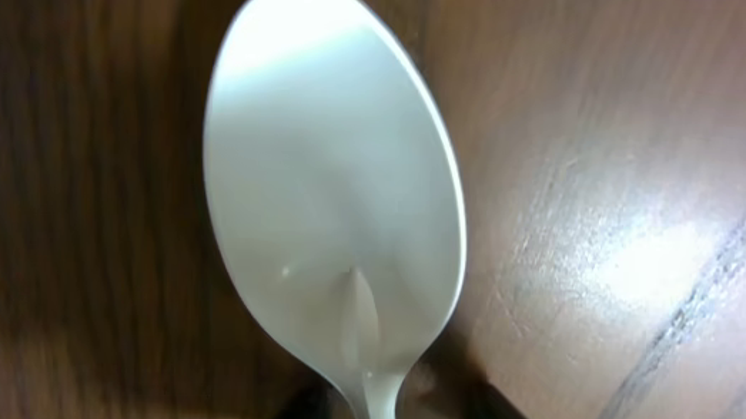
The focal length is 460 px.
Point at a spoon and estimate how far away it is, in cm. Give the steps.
Location: (335, 205)
Endpoints: (228, 270), (464, 234)
Span in pixels = √((464 − 228)² + (270 − 234)²) = 239 px
Physical span ≈ 3.9 cm
Distance = focal length × physical span ÷ span in pixels = 460 × 3.9 ÷ 239 = 7.5 cm
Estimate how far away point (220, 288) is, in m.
0.085
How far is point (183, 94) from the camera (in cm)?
7.2
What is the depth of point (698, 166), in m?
0.075
